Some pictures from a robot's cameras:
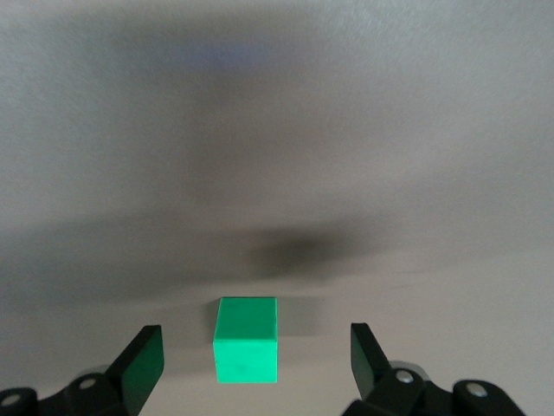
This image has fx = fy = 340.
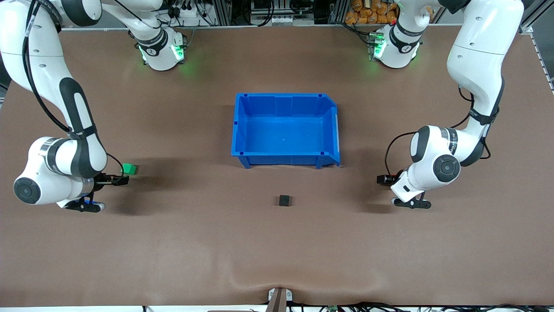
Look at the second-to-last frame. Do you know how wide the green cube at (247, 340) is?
1.4 inches
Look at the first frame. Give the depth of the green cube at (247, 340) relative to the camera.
7.2 inches
